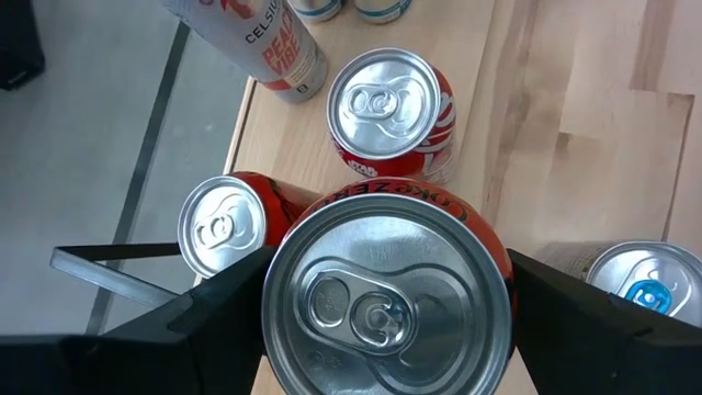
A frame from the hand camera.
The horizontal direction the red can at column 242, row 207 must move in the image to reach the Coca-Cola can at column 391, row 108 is right.
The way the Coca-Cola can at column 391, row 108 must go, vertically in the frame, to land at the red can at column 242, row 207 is down.
